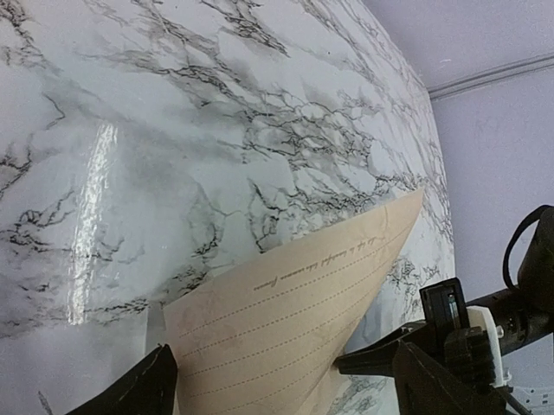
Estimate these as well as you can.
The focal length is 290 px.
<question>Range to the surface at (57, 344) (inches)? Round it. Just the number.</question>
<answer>3</answer>
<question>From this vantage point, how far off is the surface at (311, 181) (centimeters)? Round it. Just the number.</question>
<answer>23</answer>
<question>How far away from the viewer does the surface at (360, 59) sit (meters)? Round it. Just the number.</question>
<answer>0.36</answer>
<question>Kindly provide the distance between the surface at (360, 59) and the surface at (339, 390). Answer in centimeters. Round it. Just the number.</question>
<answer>40</answer>
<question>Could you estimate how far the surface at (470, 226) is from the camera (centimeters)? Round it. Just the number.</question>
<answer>62</answer>
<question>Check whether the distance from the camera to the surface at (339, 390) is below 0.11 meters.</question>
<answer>No.</answer>
